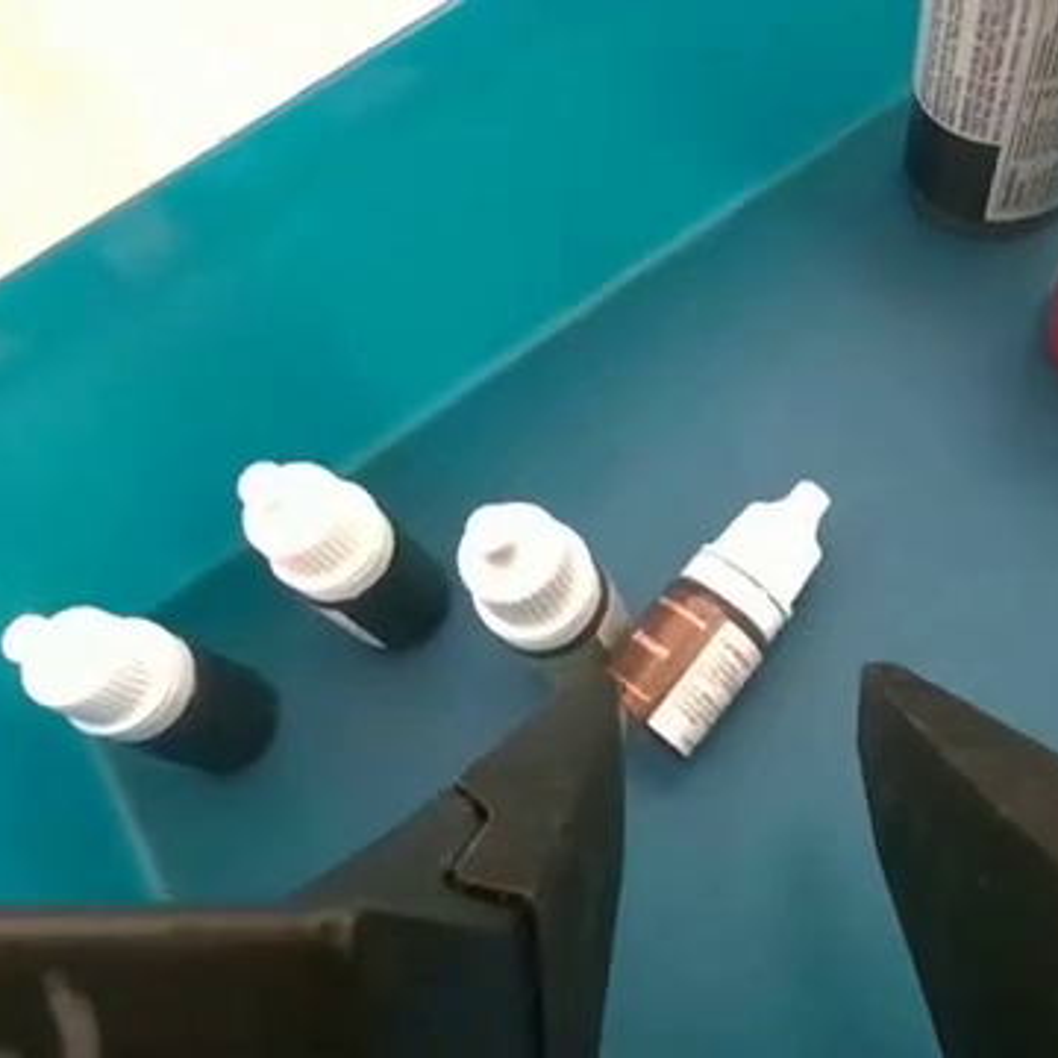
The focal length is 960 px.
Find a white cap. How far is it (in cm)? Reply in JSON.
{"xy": [318, 530], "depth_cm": 13.4}
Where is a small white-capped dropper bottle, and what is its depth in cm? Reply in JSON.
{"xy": [548, 603], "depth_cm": 12.7}
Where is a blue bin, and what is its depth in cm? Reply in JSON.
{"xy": [553, 277], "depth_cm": 18.2}
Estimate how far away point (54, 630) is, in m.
0.13
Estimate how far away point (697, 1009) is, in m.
0.14
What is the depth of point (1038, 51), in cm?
14.6
